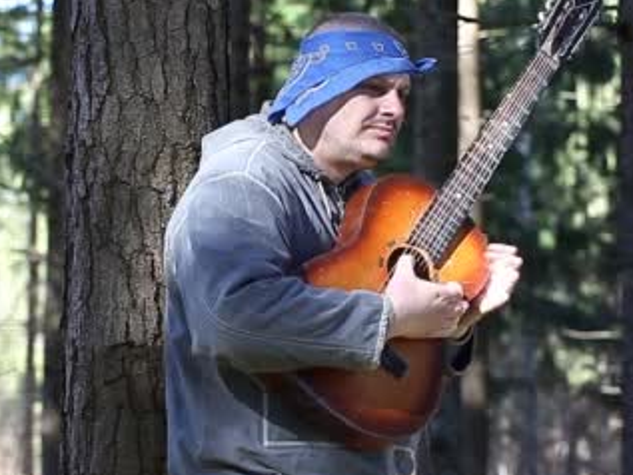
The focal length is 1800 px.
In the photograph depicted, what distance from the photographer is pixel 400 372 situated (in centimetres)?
379

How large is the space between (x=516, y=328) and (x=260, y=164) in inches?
889

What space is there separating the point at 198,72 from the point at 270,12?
16.9 m

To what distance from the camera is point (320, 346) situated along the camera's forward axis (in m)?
3.60

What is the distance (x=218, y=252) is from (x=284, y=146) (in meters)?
0.36

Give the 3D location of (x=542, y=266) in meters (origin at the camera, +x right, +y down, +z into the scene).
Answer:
(2.85, 0.37, 22.76)

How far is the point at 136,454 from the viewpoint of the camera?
4.24m

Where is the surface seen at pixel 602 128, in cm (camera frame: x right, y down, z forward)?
(352, -134, 2226)

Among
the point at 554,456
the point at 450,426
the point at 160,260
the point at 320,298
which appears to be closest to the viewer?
the point at 320,298

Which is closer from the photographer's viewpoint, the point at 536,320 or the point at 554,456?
the point at 536,320

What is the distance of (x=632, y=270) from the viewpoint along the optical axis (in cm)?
661

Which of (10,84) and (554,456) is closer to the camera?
(10,84)

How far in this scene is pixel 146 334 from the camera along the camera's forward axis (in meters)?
4.28

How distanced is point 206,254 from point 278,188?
0.78 feet

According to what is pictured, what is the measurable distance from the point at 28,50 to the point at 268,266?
19.8 m

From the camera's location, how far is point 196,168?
4398 mm

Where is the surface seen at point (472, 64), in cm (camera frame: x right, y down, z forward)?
(135, -149, 1559)

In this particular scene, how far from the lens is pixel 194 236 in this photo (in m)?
3.73

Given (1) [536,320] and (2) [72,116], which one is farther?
(1) [536,320]

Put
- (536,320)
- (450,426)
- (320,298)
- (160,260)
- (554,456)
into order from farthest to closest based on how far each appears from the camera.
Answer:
(554,456), (536,320), (450,426), (160,260), (320,298)

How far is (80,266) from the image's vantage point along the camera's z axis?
14.3 ft

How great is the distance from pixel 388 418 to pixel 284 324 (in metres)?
0.38

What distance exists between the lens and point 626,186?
265 inches
